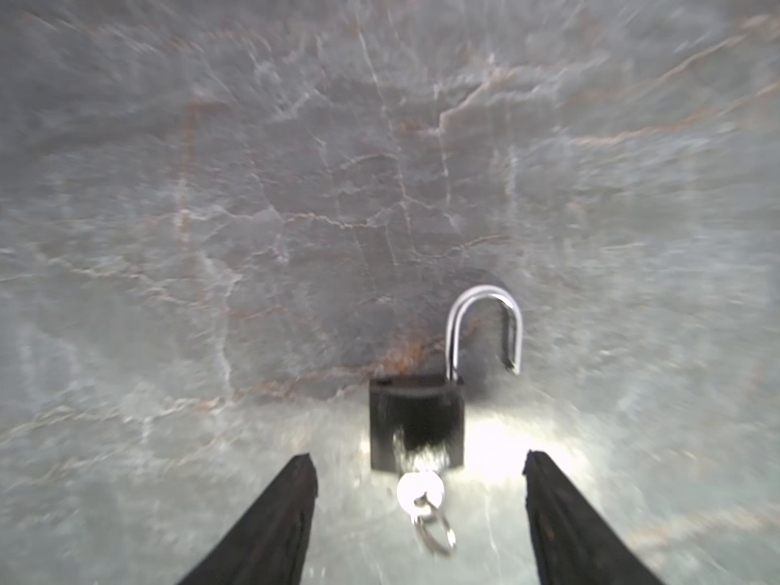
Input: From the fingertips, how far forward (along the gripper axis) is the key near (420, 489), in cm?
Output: 1.4 centimetres
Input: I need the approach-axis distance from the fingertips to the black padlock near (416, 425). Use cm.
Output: 1.5 centimetres
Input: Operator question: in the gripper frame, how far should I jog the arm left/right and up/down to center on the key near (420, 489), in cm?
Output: right: 0.4 centimetres; down: 2.5 centimetres
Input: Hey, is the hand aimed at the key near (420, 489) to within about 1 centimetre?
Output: no
